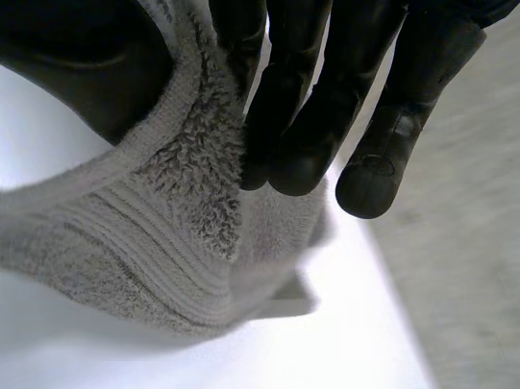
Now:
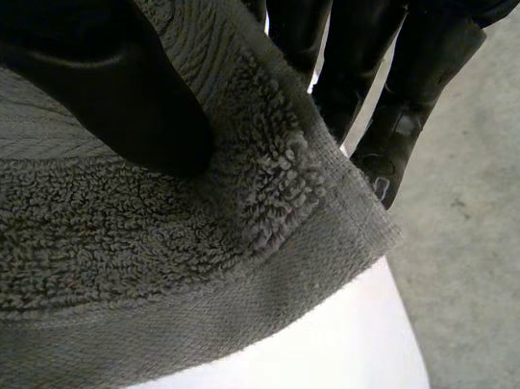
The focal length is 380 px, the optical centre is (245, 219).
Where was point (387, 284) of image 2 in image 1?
out of view
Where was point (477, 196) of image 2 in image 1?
[502, 329]
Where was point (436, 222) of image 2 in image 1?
[470, 346]
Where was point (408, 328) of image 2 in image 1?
out of view
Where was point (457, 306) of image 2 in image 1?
out of view
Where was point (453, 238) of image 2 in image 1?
[485, 361]
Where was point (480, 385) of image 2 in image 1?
out of view
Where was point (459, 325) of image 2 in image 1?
out of view
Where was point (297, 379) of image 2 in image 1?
out of view
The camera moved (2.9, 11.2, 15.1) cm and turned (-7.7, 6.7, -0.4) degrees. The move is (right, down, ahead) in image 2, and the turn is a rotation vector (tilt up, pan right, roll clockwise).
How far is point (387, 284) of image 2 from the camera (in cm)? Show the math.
Same point in image 1: out of view, so can't triangulate
Depth by eye ≈ 49.8 cm
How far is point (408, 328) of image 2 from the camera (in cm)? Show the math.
Same point in image 1: out of view, so can't triangulate
Depth by eye ≈ 51.4 cm
